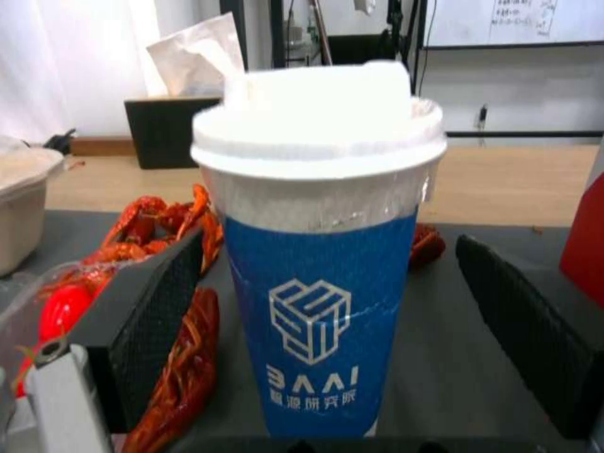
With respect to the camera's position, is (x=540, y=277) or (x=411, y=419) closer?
(x=540, y=277)

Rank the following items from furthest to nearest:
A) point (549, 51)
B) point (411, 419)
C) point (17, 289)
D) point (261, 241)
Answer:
point (549, 51) > point (17, 289) > point (411, 419) > point (261, 241)

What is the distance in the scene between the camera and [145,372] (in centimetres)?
7.9

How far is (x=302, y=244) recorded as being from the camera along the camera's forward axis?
0.312ft

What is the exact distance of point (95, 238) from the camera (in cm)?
31.0

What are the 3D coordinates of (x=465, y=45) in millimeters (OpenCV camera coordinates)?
(1092, -921, 2009)

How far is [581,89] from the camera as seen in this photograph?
7.415 feet

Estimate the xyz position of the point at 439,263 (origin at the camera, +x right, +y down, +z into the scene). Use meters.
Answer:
(0.114, 0.021, 0.253)

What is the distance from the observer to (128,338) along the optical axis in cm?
7.2

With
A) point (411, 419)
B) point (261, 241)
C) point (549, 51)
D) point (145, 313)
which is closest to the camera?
point (145, 313)

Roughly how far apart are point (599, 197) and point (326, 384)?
19.4 cm

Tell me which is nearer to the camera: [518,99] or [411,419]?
[411,419]

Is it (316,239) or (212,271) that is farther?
(212,271)

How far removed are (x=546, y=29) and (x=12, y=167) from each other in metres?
2.67

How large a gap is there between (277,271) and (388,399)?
0.10m

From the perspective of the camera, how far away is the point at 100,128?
0.55 meters

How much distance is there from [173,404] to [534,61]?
113.68 inches

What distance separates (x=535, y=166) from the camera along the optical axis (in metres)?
0.41

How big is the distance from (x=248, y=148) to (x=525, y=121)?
295.3cm

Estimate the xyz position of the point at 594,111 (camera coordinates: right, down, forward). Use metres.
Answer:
(2.255, -0.684, 2.318)

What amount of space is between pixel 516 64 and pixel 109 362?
2858 millimetres

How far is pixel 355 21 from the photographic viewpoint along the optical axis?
6.918 feet

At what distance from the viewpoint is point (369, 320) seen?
4.29 inches
